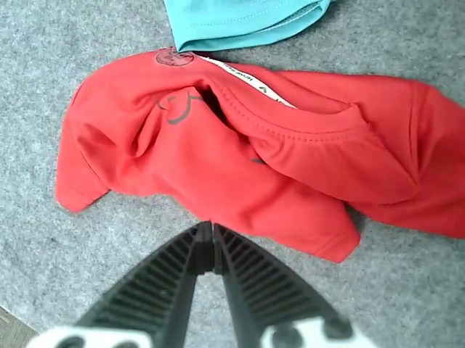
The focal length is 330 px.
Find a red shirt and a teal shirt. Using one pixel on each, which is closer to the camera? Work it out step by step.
Red shirt: at (276, 167), depth ≈ 19.2 cm
Teal shirt: at (239, 18), depth ≈ 21.2 cm
Compare the depths: 19.2 < 21.2
Closer: red shirt
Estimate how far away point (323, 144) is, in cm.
19.0
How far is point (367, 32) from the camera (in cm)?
21.5
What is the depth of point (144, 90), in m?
0.191
